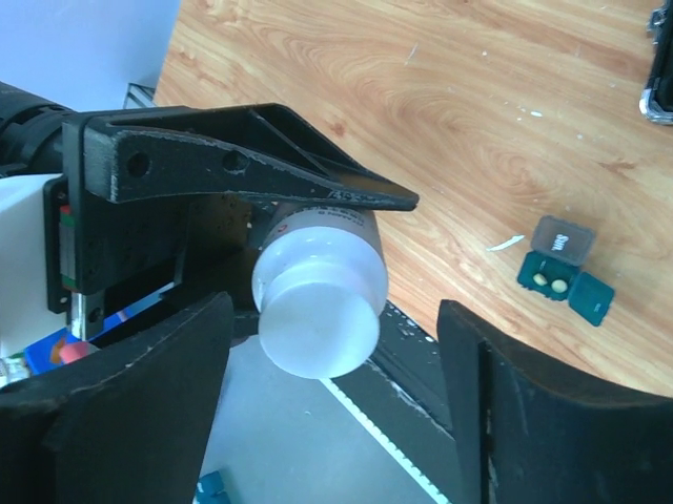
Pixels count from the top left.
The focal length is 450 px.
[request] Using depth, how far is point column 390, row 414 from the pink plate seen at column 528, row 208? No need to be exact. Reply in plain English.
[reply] This image doesn't seem to have a pink plate in it.
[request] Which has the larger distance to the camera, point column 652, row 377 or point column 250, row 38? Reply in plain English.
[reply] My answer is point column 250, row 38.
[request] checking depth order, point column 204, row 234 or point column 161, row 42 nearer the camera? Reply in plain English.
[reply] Point column 204, row 234 is in front.
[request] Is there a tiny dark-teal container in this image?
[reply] Yes
